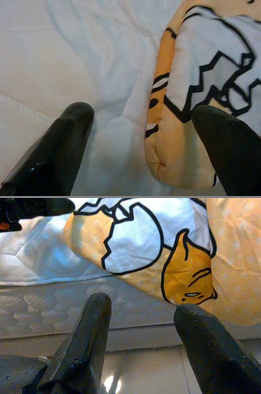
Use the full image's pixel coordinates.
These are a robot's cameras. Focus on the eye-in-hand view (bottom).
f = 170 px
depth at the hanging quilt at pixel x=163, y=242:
27cm.
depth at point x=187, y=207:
25cm.
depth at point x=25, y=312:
40cm.
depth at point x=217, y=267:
28cm.
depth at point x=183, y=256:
28cm.
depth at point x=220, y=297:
31cm.
